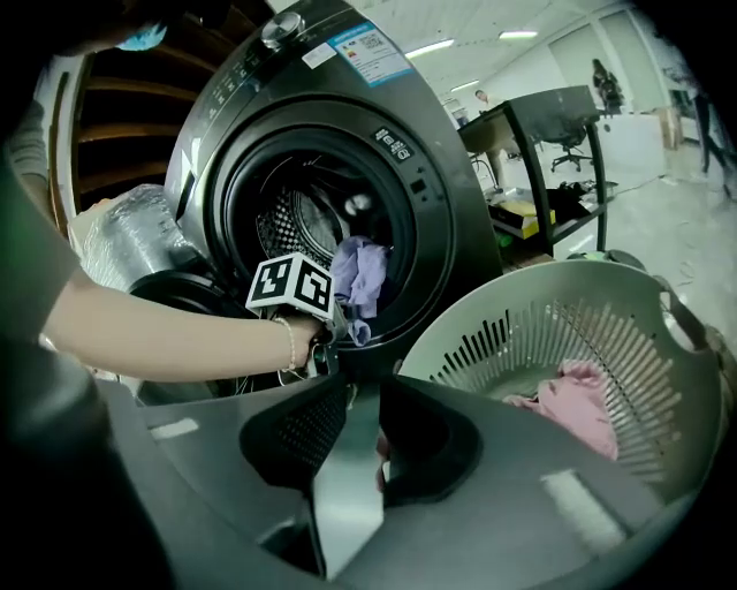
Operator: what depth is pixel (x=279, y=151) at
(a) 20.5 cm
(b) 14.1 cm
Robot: a
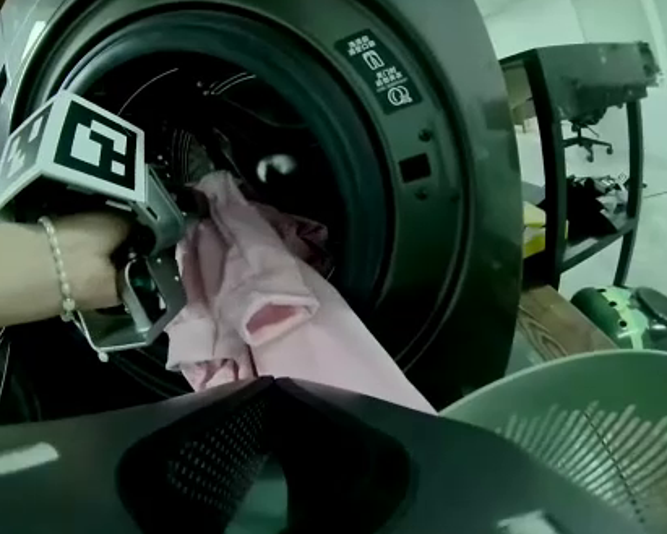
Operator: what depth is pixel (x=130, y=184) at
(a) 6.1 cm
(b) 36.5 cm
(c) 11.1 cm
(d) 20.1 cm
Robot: c
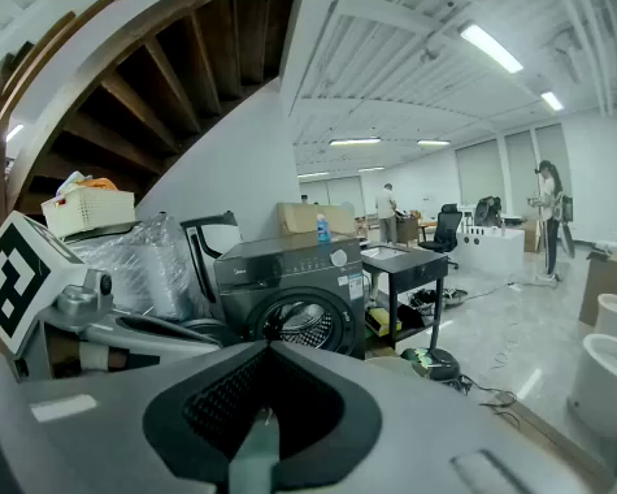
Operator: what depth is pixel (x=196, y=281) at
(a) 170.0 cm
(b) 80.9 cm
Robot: b
